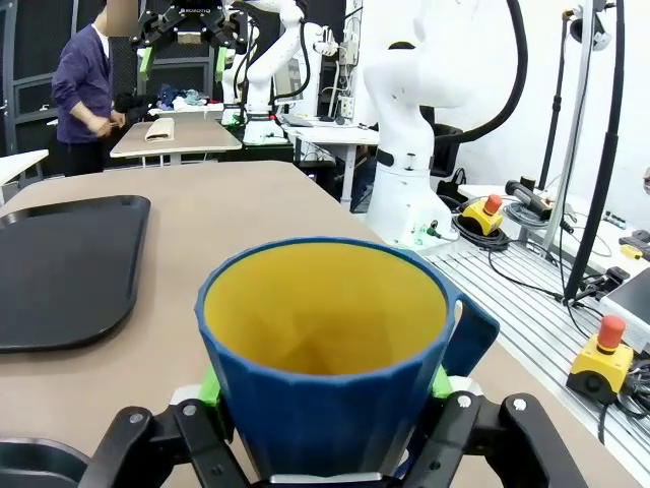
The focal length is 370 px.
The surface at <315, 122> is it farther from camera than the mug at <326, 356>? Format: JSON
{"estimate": true}
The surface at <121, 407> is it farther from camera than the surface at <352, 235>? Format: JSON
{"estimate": false}
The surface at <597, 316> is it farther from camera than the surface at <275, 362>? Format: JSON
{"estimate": true}
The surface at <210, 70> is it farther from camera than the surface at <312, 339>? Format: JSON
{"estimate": true}
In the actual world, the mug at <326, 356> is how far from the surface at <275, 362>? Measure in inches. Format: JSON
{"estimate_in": 0.8}
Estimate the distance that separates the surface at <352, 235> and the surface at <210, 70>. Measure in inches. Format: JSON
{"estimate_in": 180.4}
